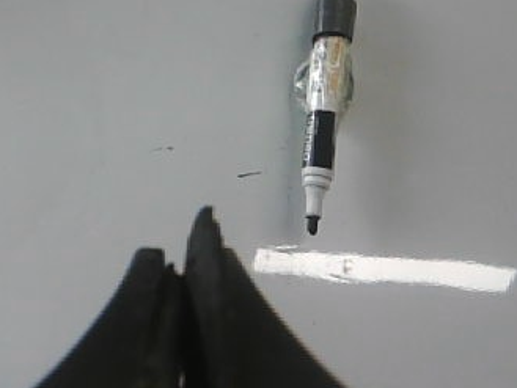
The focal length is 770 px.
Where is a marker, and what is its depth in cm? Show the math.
Position in the image: (329, 85)
Edge pixels: (297, 98), (351, 100)
Apparent span = √((351 - 297)² + (100 - 98)²) = 54 px
True span ≈ 2.7 cm
Distance from the camera = focal length · true span / apparent span = 770 · 2.7 / 54 = 38.5 cm
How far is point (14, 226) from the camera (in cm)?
37.6
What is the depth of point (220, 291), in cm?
10.3
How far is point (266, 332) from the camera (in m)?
0.094
